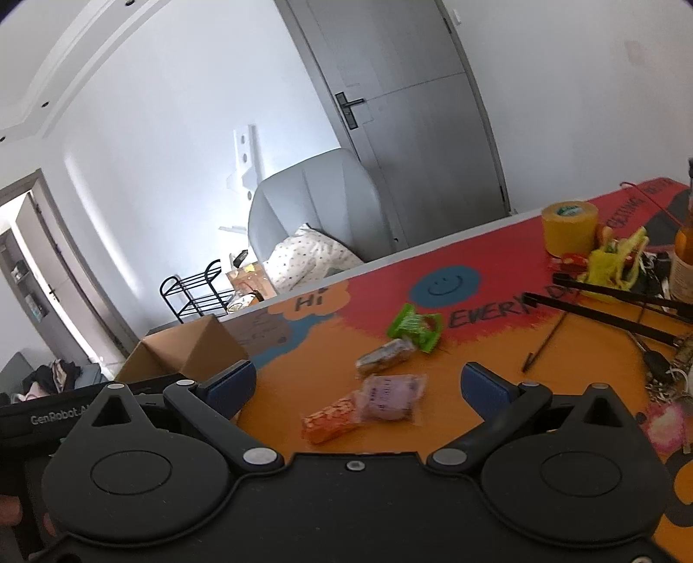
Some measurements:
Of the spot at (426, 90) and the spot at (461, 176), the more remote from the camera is the spot at (461, 176).
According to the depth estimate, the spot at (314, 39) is 142 cm from the camera.
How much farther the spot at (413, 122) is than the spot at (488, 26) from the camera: 72 cm.
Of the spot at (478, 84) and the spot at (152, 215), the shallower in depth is the spot at (478, 84).
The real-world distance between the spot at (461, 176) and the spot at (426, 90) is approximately 56 cm.
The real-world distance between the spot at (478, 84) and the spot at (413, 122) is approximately 45 cm.
